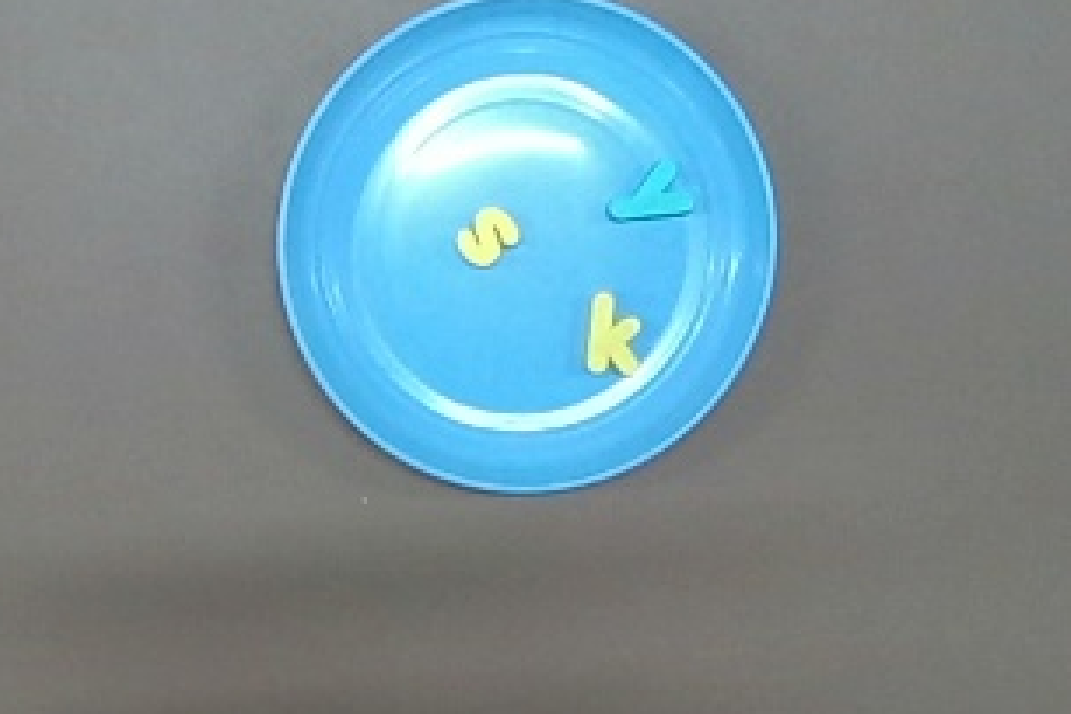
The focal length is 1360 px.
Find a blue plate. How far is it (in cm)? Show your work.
Position in the image: (530, 232)
Opposite edges: (352, 417), (706, 63)
Apparent size = sqrt((706 - 352)^2 + (417 - 63)^2) = 501 px
Actual size ≈ 19.7 cm
Distance = focal length * actual size / apparent size = 1360 * 19.7 / 501 = 53.5 cm
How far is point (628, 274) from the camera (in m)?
0.553
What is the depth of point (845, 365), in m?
0.566
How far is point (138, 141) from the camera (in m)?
0.554
